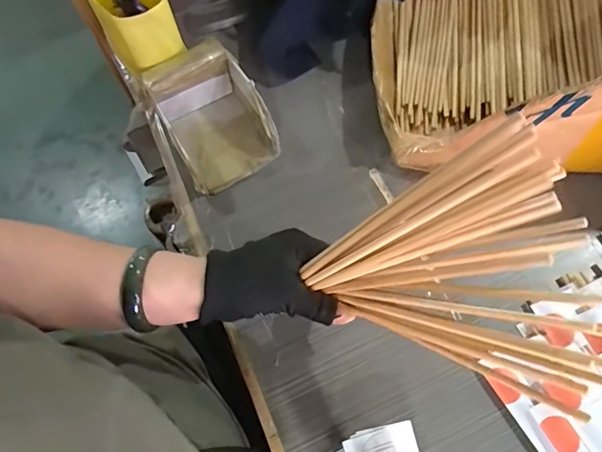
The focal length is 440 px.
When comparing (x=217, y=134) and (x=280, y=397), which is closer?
(x=280, y=397)

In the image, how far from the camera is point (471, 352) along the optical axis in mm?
295

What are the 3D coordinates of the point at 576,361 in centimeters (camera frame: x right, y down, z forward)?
(15.2, 7.5, 23.6)

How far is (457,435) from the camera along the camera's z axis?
0.373 metres

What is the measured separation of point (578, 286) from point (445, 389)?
6.48 inches

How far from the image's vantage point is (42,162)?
123.8cm

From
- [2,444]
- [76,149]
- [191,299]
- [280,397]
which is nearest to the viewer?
[2,444]

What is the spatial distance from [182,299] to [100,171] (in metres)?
1.009

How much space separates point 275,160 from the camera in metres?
0.507

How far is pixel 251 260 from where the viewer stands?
355mm

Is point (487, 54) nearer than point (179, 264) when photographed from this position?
No

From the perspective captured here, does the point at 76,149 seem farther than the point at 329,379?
Yes

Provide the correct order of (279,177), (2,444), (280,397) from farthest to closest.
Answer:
(279,177), (280,397), (2,444)

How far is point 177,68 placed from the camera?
1.601ft

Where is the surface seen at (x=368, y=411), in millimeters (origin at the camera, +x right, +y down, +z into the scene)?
(59, 164, 384)

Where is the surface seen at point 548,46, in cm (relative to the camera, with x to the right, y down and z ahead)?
(27.3, -19.8, 48.2)

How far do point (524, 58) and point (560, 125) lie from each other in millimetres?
116

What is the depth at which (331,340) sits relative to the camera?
0.414 meters

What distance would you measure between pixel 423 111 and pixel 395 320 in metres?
0.279

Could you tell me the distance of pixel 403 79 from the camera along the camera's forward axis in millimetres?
523

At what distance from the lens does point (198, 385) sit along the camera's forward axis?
40.3cm

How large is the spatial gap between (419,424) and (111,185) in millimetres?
1087

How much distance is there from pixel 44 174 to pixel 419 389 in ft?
3.860
